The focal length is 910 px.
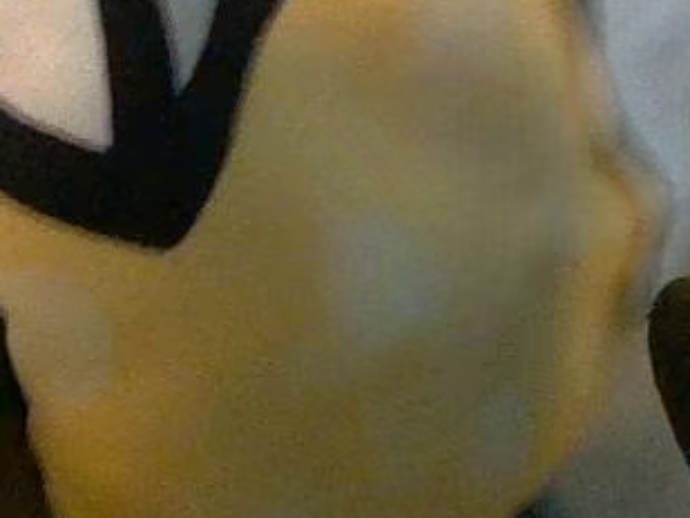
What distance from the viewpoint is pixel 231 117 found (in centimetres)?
6.8

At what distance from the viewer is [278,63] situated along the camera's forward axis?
69 millimetres

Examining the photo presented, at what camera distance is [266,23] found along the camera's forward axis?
69mm

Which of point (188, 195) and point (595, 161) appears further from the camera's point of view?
point (595, 161)

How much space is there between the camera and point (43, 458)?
0.245 feet

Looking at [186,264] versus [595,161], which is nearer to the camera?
[186,264]

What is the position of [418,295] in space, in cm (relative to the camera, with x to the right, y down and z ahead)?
(0.6, 0.3, 7.6)

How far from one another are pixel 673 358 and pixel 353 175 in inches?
1.79

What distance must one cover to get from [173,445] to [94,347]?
1.0cm

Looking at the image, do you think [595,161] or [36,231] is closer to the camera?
[36,231]

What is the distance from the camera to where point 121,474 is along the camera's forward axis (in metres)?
0.07

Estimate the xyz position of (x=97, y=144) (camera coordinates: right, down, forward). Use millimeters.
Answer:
(-18, -8, 66)

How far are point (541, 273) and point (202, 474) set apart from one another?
0.04 meters

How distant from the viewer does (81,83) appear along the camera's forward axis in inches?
2.58

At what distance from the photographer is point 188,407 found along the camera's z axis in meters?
0.07

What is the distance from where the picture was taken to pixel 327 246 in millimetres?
72

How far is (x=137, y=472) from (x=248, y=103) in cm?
3.1

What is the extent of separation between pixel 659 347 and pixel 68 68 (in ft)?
0.22

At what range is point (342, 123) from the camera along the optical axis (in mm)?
71

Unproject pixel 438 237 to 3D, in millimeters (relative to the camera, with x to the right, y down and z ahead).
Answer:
(8, -2, 77)
